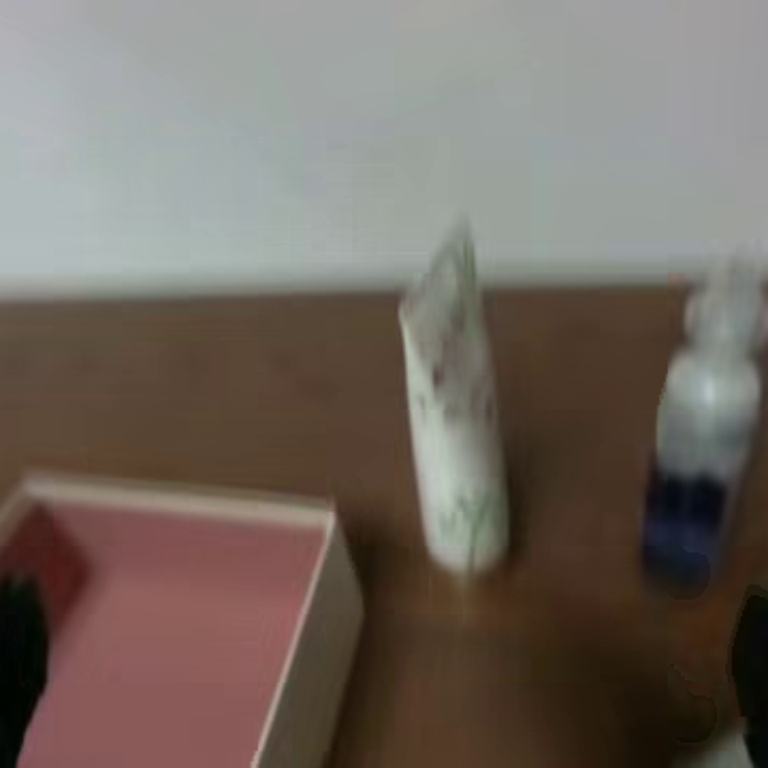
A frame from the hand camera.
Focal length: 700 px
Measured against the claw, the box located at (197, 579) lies left.
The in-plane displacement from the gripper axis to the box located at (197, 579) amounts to 11.8 centimetres left and 21.4 centimetres down.
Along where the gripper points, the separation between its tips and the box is 26.0 centimetres.
